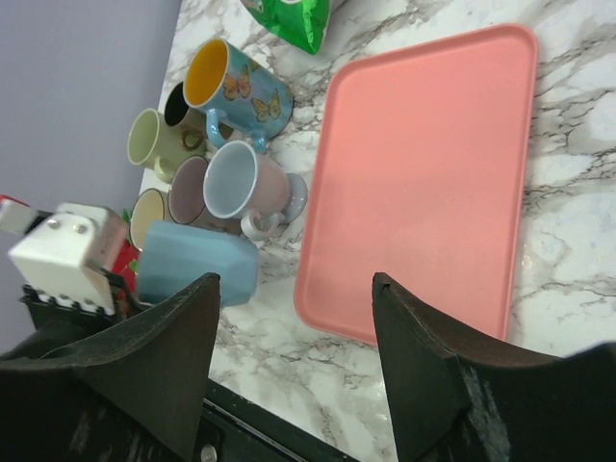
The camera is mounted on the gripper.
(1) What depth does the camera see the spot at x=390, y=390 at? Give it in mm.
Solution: 117 millimetres
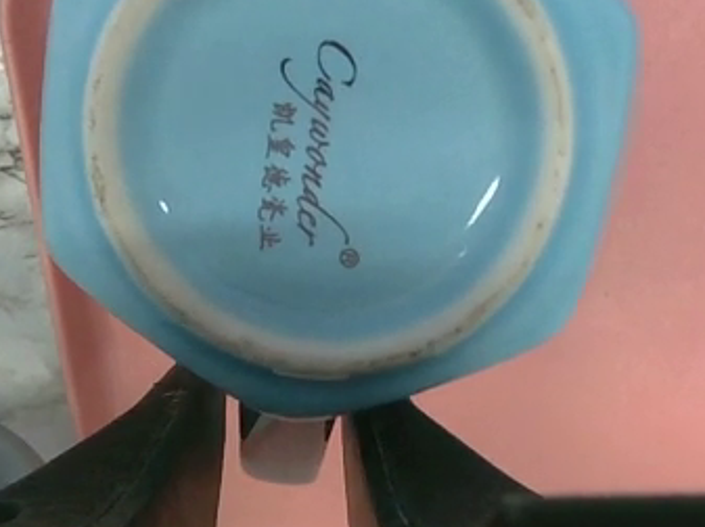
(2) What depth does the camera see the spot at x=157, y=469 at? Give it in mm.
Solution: 89 millimetres
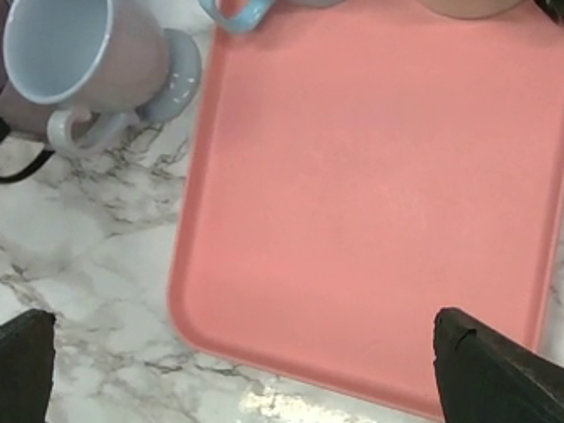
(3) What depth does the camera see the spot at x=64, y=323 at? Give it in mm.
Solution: 471 millimetres
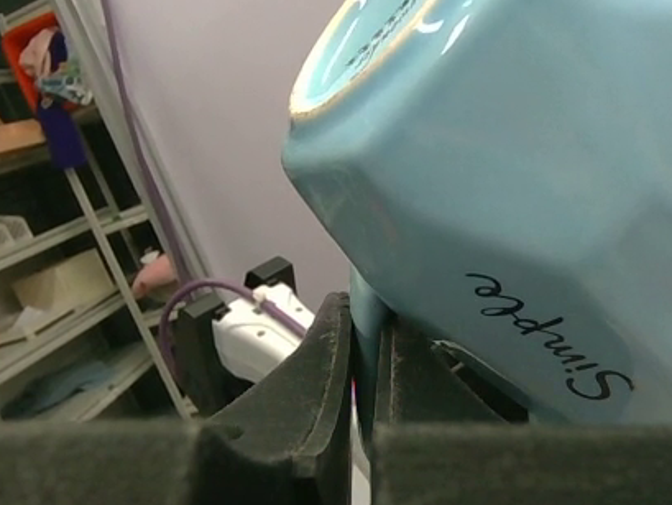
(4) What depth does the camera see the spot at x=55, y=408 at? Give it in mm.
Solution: 2424 millimetres
